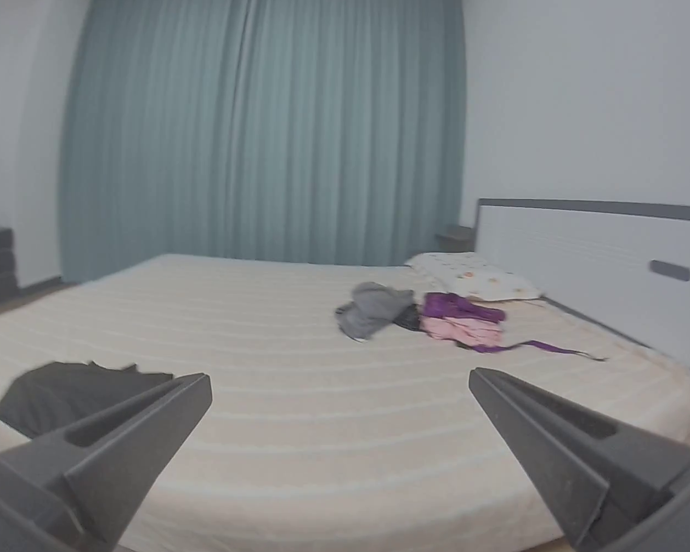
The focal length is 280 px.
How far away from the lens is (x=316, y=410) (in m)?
0.511

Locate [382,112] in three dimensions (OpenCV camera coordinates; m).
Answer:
(0.269, -1.127, 1.768)

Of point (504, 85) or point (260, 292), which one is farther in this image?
point (504, 85)

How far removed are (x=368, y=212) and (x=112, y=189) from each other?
201.0 centimetres

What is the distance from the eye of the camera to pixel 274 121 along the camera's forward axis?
173.0cm

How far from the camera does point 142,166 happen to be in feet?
5.675

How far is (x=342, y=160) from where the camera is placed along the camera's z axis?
1.844 meters

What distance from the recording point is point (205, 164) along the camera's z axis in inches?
69.74

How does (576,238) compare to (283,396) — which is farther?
(576,238)

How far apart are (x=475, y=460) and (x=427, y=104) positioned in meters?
2.090

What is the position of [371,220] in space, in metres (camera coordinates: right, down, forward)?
(0.191, -0.390, 1.977)

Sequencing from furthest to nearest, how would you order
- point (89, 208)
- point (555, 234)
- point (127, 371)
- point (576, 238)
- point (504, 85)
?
point (89, 208), point (504, 85), point (555, 234), point (576, 238), point (127, 371)

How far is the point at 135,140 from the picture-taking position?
166.8 centimetres

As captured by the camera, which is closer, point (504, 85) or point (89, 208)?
point (504, 85)

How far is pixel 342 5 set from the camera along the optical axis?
1527mm

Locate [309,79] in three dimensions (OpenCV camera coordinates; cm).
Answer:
(-24.2, -134.7, 166.7)

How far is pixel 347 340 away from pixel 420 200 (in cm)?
150.0

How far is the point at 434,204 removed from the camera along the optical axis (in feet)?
6.568

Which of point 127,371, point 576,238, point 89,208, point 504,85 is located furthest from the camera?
point 89,208

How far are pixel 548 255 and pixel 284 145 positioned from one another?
5.523 feet

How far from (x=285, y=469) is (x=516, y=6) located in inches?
87.09

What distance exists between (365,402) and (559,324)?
2.624ft

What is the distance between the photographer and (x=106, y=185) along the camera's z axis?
5.700ft
